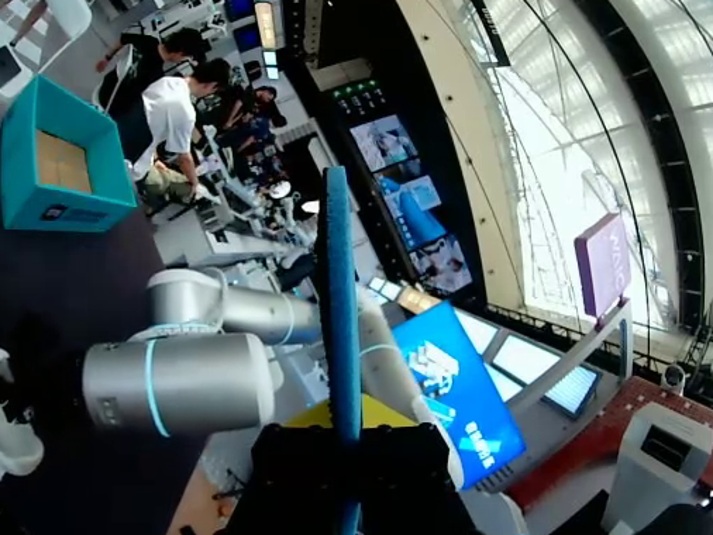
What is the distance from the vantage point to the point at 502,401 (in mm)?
1391

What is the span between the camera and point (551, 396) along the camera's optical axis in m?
2.21

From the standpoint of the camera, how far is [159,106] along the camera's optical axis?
3.496 ft

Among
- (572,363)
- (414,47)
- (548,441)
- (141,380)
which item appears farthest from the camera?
(414,47)

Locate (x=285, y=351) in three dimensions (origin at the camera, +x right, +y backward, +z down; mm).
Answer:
(-500, -1995, 586)

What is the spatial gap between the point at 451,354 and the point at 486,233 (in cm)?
523.0

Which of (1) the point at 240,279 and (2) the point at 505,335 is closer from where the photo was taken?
(1) the point at 240,279

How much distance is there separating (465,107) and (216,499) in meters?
6.88

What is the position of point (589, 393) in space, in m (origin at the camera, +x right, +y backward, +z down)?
(2.129, -1.909, 1.113)

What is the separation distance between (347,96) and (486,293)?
5.88 m

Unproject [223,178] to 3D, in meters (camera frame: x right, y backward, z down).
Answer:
(-1.277, -2.583, -0.873)

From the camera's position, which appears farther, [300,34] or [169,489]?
[300,34]

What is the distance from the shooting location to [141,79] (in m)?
1.09

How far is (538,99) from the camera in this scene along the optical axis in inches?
161.63

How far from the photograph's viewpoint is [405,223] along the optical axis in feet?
23.20

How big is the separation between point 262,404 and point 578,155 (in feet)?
18.97

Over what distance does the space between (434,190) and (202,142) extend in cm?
580.2

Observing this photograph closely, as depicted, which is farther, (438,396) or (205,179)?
(205,179)

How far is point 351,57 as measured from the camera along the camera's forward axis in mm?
6303

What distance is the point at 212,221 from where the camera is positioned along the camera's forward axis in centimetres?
239.3

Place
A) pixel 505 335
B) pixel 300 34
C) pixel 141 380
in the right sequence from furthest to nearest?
pixel 300 34 > pixel 505 335 > pixel 141 380

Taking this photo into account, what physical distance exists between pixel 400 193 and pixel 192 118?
241.58 inches

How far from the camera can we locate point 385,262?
7.75m
